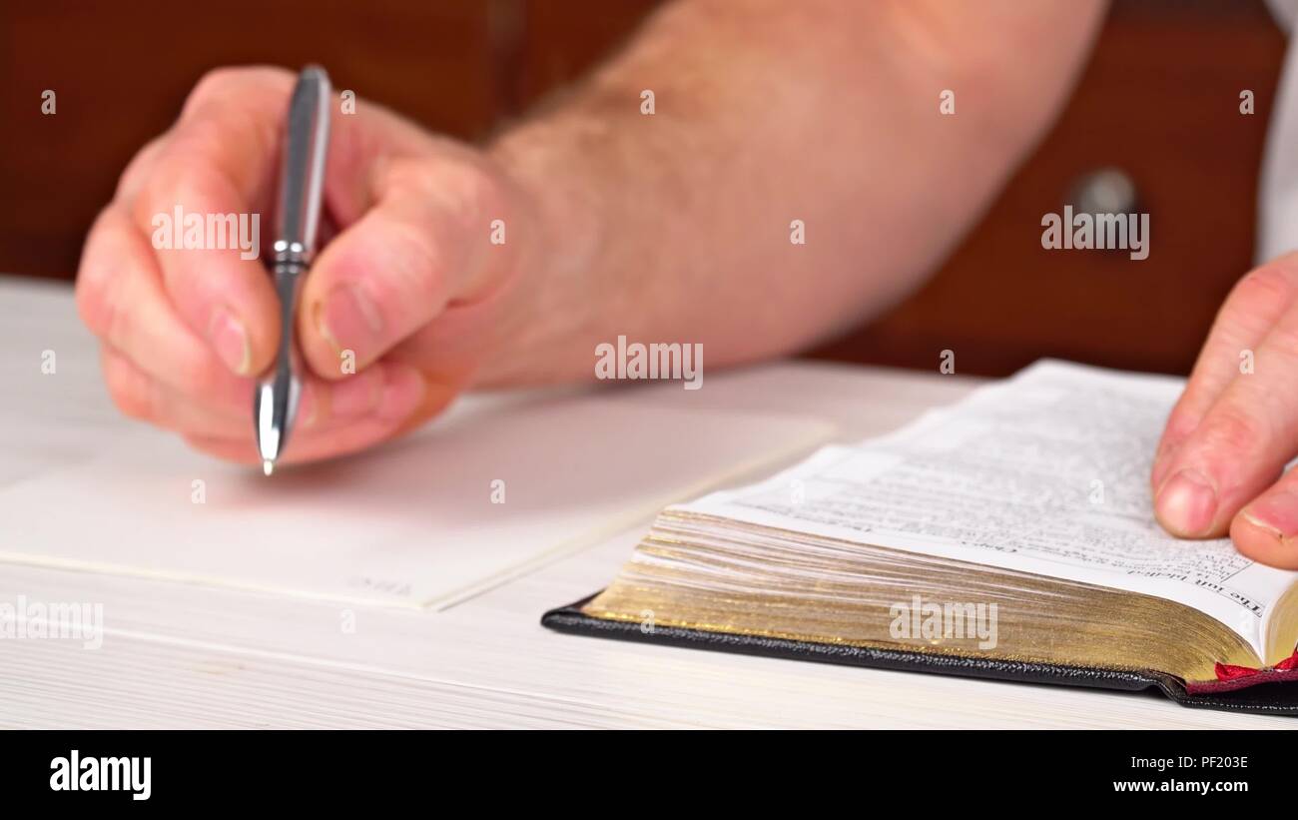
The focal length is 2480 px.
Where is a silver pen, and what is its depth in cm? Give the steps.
Position in the image: (293, 257)
Edges: (269, 471), (316, 66)
Size in the image = sqrt((316 - 269)**2 + (471 - 66)**2) = 408 px
True size ~ 12.8 cm
Distance = focal length * true size / size in the image = 2480 * 12.8 / 408 = 77.8 cm
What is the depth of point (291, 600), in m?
0.683
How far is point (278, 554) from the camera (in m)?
0.717
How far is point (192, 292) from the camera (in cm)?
74.7
